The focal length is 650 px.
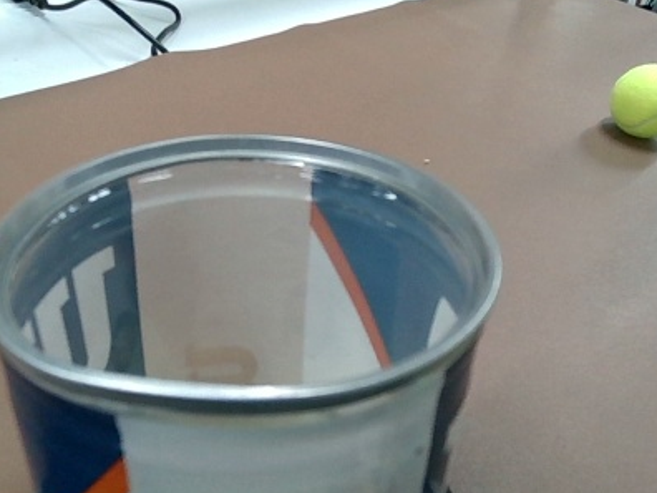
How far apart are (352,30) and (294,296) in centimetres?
64.4

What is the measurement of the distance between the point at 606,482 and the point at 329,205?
0.823 feet

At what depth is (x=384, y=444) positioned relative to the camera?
0.087 meters

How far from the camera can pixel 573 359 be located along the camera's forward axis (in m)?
0.380

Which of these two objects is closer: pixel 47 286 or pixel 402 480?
pixel 402 480

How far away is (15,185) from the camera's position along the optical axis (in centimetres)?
43.7

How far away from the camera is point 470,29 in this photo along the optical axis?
79.8cm

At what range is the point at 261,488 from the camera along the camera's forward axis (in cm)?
8.3

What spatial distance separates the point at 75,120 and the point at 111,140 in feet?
0.141

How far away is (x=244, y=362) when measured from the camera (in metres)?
0.166

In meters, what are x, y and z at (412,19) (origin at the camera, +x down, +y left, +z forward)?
(-0.280, -0.102, 0.800)

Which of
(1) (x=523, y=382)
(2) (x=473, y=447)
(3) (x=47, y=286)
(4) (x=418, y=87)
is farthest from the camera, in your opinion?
(4) (x=418, y=87)

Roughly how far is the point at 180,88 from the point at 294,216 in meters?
0.466

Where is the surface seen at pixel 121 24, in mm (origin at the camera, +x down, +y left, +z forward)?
(-244, 226, 694)

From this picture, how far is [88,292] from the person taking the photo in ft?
0.446

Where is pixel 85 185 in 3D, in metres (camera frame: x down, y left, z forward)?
(-0.013, 0.051, 0.131)

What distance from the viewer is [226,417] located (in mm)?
77

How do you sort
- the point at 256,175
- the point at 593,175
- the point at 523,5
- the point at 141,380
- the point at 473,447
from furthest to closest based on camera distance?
1. the point at 523,5
2. the point at 593,175
3. the point at 473,447
4. the point at 256,175
5. the point at 141,380

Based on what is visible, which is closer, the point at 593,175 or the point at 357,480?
the point at 357,480

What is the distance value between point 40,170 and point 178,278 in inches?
13.88

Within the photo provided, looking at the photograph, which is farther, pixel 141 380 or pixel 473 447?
pixel 473 447

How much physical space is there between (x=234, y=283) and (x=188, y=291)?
11mm

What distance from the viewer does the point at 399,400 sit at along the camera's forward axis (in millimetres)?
85
